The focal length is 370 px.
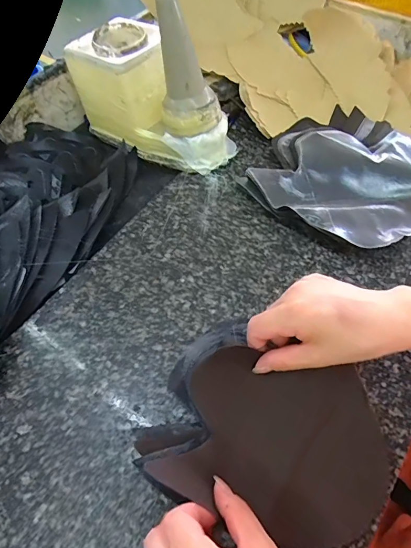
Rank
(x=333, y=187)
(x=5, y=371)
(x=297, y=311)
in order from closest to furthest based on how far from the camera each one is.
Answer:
(x=297, y=311) → (x=5, y=371) → (x=333, y=187)

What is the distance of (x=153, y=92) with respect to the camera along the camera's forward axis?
1.462ft

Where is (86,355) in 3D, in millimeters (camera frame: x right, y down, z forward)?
(-112, 77, 353)

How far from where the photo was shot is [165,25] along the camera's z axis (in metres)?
0.374

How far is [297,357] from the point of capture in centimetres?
30.3

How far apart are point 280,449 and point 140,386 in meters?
0.130

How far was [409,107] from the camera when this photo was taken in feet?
1.562

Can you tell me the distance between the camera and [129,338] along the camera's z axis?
36.2cm

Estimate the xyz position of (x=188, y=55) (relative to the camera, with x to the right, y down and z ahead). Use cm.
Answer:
(-1.8, -23.3, 39.2)

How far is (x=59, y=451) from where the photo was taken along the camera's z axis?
1.027ft

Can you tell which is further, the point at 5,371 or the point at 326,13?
the point at 326,13

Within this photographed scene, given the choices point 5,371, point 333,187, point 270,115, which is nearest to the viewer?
point 5,371

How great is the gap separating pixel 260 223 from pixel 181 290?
12.3cm

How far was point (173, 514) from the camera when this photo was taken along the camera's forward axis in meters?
0.253

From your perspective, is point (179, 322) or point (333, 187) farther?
point (333, 187)

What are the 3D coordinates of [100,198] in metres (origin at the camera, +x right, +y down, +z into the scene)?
(-0.127, -0.091, 0.447)

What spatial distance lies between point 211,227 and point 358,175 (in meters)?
0.173

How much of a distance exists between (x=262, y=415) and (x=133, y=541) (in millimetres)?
133

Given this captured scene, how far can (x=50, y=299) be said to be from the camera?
38.6 centimetres

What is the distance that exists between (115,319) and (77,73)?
311 millimetres

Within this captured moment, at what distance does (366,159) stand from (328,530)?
358 millimetres

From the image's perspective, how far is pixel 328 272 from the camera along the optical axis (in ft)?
1.293

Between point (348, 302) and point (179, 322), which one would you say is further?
point (179, 322)
